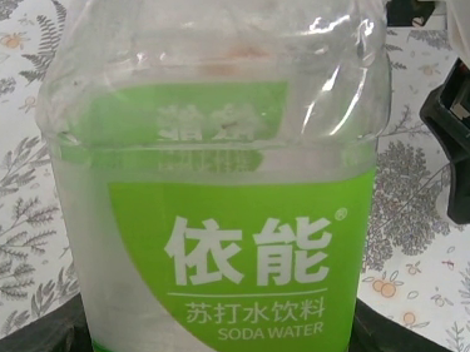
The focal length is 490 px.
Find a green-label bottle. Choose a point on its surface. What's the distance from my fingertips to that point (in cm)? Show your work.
Where the fingertips would meet: at (221, 283), depth ~ 14.9 cm
Green-label bottle: at (222, 232), depth ~ 7.3 cm
Forward = object depth - fingertip depth = 7.3 - 14.9 = -7.6 cm
Right of the fingertips ~ 0.0 cm
Down from the fingertips ~ -1.7 cm
Distance = sqrt(forward**2 + right**2 + down**2) = sqrt((-7.6)**2 + 0.0**2 + (-1.7)**2) = 7.8 cm
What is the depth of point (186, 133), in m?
0.07
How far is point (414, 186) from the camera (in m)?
0.39
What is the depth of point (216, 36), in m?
0.07
